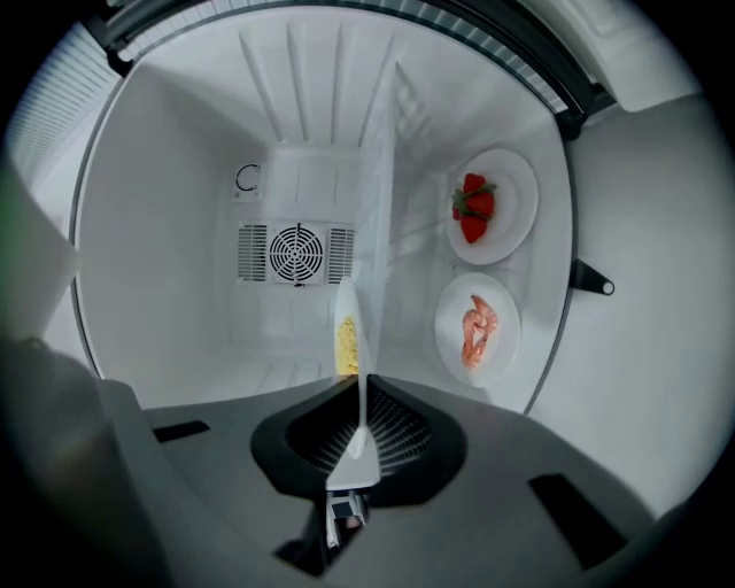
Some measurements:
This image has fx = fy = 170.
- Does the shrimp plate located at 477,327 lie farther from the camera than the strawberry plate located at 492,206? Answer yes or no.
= yes
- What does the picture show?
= A wide-angle view looks into a white, divided container with a round fan grille, a plate of strawberries and a plate of what looks like shrimp, with a gripper in the foreground.
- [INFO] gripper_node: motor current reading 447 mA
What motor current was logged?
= 447 mA
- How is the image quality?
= Fisheye view, dark corners, slightly soft
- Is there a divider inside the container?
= Yes, an upright divider splits the inside of the container.
